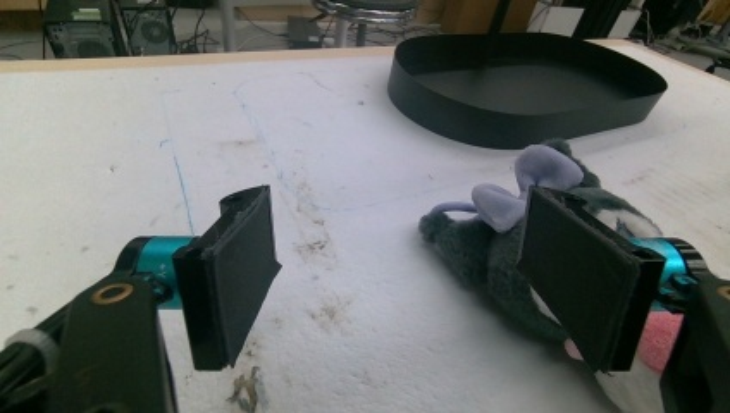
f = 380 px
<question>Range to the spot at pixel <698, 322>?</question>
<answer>about 6.4 centimeters</answer>
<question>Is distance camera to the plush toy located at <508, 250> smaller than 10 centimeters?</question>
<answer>no</answer>
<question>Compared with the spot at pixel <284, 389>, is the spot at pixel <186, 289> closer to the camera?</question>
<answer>yes</answer>
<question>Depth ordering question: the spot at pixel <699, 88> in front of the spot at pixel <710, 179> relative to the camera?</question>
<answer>no</answer>
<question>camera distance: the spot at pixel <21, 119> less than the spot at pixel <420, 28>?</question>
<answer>yes</answer>
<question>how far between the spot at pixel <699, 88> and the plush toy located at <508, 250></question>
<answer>about 49.5 centimeters</answer>
